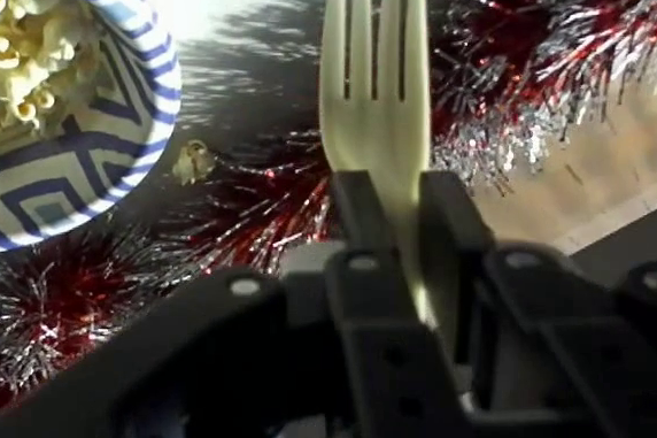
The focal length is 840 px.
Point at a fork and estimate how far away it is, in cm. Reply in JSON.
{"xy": [372, 73], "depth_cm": 18.4}
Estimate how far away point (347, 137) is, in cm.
18.0
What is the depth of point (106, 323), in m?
0.375
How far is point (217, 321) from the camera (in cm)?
11.1
